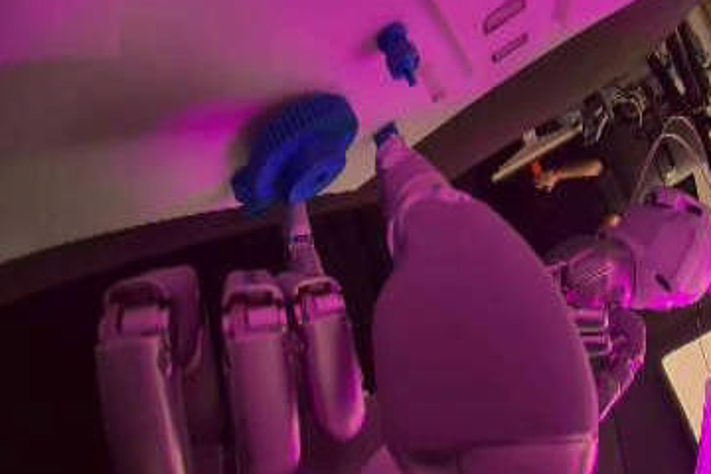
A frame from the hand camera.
* **the blue gear width across:** 41 mm
* **the blue gear observed depth:** 121 mm
* **the blue gear actual length:** 74 mm
